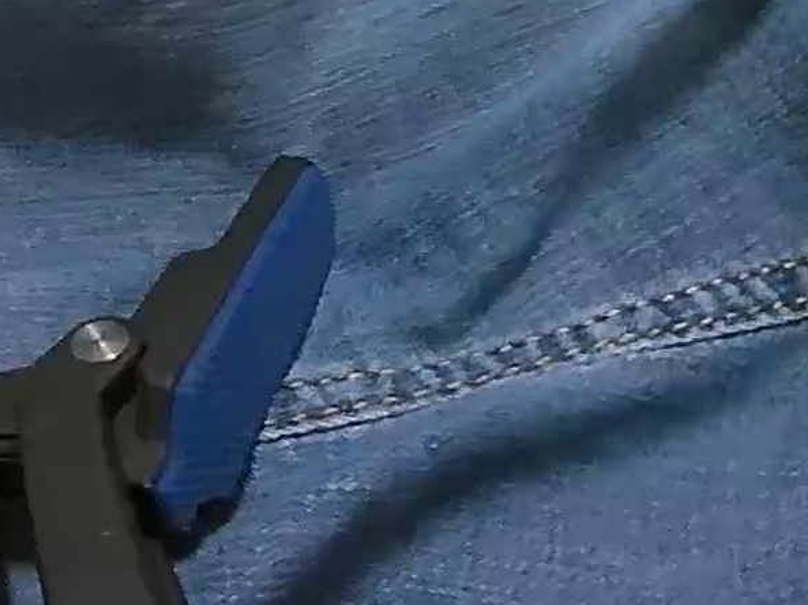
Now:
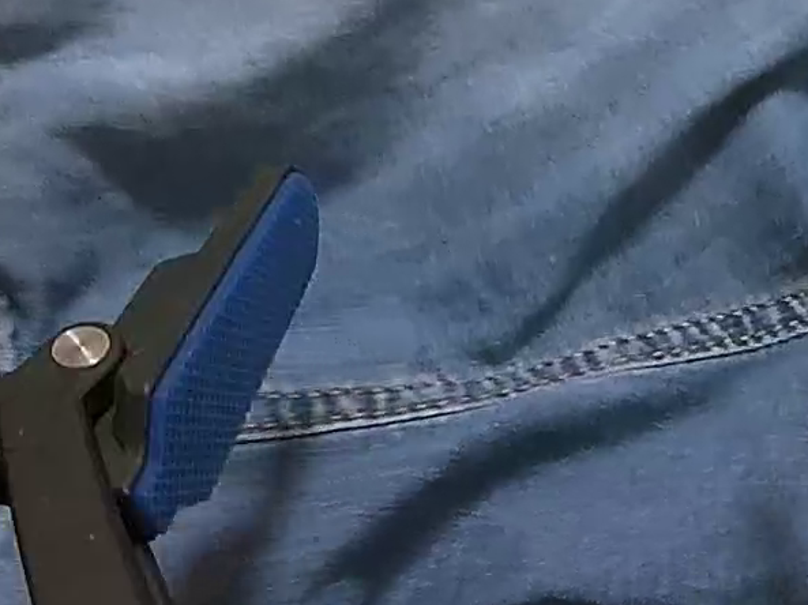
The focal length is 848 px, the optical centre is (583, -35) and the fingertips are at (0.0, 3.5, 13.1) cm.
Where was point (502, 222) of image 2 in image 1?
[451, 137]
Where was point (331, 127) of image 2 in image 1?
out of view
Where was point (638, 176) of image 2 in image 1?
[639, 67]
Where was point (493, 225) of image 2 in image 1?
[439, 141]
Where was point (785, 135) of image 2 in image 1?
out of view
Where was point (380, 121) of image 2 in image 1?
out of view
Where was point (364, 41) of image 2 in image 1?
out of view
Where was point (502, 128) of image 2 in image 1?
[453, 0]
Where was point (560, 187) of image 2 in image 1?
[533, 84]
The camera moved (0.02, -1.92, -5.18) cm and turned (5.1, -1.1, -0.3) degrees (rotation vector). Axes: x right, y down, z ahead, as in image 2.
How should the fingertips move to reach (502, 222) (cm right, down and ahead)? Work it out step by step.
Match in image 1: (451, 137)
Lens distortion: small
Without the rotation = (451, 137) rotated by (-5.1, 1.1, 0.3) degrees = (464, 216)
Shift in x = 464 - 502 = -38 px
Pixels from centre = 464 - 583 = -119 px
Depth = (focal length · move right - pixels from centre · move ahead) / shift = (848 · 0.02 - (-119) · (-5.18)) / (-38) = (16.96 - 616.42) / (-38) = -599.46 / (-38) = 15.8 cm
Right of the camera ≈ -1.6 cm
Down from the camera ≈ 5.0 cm
From the fingertips = (right, down, depth) - fingertips = (-1.6, 5.0, 15.8) - (0.0, 3.5, 13.1) = (-1.6, 1.5, 2.7) cm
Between the fingers? no
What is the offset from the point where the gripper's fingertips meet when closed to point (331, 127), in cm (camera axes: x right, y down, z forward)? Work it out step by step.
Match in image 1: out of view, so can't triangulate
Estimated depth ≈ 16.0 cm
Right of the camera ≈ -5.0 cm
Down from the camera ≈ 3.2 cm
From the fingertips = (right, down, depth) - fingertips = (-5.0, 3.2, 16.0) - (0.0, 3.5, 13.1) = (-5.0, -0.3, 2.9) cm
Between the fingers? no
